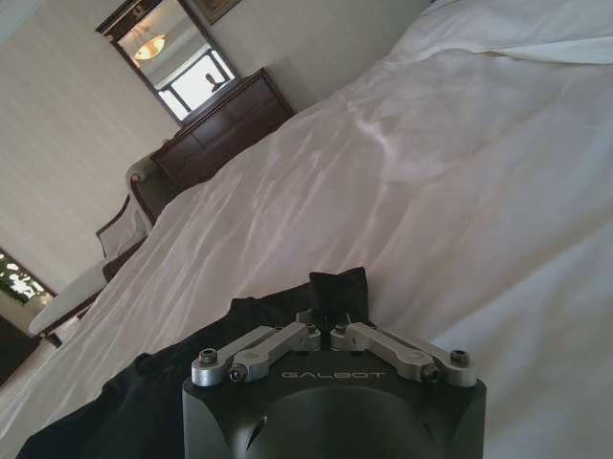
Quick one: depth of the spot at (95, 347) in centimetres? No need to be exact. Depth: 68 cm.
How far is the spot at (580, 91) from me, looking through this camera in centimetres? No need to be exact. Approximately 35 cm.
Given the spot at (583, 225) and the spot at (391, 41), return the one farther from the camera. The spot at (391, 41), it's more distant.
